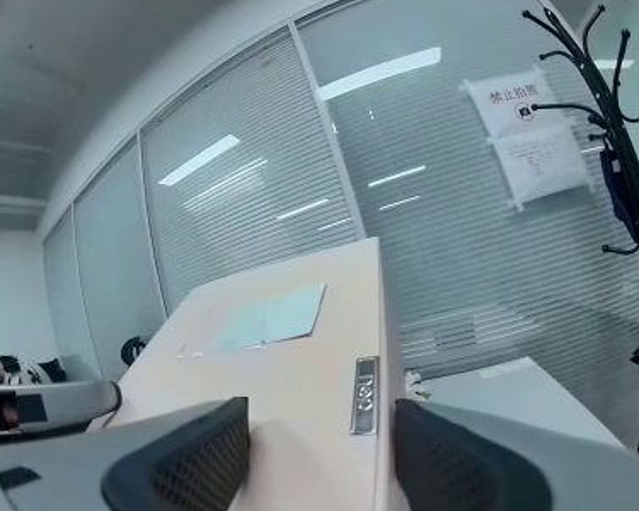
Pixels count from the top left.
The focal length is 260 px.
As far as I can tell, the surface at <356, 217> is 877 mm from the camera.
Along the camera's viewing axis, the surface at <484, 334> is 738 mm out.
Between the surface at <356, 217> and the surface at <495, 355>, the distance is 664 mm.
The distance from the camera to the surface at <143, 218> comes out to 1276 mm.
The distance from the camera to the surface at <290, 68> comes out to 1000 mm.
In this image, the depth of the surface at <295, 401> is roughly 112 mm.
